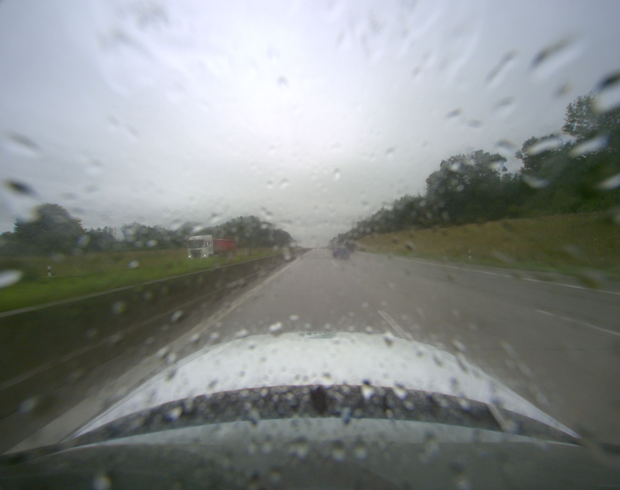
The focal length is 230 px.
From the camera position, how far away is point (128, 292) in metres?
3.75

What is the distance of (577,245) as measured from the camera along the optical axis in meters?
15.5

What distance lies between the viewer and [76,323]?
2.92m

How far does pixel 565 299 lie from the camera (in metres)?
6.19

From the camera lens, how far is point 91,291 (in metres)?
3.36

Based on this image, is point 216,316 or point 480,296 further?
point 480,296

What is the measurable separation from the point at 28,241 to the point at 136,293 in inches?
1725

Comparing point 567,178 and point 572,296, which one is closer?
point 572,296

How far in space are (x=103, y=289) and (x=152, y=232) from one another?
68.1 metres

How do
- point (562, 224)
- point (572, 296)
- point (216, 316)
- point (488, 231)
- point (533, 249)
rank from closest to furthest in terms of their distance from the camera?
1. point (216, 316)
2. point (572, 296)
3. point (533, 249)
4. point (562, 224)
5. point (488, 231)

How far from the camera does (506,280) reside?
958 centimetres

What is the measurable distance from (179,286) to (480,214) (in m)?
73.4

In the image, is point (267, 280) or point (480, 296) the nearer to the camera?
point (480, 296)

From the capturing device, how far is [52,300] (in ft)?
9.44

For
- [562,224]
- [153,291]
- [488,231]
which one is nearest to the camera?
[153,291]

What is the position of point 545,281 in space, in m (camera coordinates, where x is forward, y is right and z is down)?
(9.03, 8.98, 1.47)

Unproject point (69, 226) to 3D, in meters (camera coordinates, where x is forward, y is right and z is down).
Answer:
(33.23, -35.07, -2.43)

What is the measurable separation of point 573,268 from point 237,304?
51.1 ft

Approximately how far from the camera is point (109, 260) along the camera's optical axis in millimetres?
30857

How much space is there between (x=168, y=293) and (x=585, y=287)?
1225 centimetres

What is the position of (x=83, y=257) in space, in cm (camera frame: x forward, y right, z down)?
(2873, -2860, 168)

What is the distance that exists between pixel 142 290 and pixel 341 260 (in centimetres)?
2128

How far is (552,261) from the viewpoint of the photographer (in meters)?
15.0
